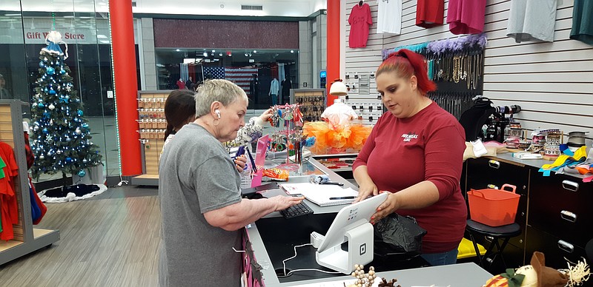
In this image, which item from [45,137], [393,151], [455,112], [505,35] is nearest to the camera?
[393,151]

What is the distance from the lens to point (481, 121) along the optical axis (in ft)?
14.5

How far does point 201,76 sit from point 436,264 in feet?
36.7

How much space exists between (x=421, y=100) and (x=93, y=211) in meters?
5.29

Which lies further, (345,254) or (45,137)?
(45,137)

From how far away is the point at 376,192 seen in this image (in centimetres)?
211

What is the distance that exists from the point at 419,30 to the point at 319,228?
5.18 meters

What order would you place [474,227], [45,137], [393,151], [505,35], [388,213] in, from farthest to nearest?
[45,137] → [505,35] → [474,227] → [393,151] → [388,213]

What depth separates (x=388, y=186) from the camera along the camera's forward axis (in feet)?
6.96

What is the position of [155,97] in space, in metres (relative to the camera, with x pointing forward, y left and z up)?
(7.37, 2.45, 0.80)

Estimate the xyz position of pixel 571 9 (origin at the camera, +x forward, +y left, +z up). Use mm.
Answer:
(3850, -2491, 1217)

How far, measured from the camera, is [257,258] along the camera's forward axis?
163cm

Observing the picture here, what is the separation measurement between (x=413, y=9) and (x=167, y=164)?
5910 millimetres

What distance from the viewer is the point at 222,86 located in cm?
182

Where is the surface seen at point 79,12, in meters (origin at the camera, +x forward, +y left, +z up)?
(7.61, 3.87, 2.34)

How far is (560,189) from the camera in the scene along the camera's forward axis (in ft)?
10.2

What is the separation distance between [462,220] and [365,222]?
0.64 m

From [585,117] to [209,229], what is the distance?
363 cm

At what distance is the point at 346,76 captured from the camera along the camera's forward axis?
8289 mm

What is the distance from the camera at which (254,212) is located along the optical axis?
5.92 ft

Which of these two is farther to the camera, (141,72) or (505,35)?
(141,72)

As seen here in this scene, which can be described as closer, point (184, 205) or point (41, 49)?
point (184, 205)

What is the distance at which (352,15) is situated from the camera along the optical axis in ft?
25.7
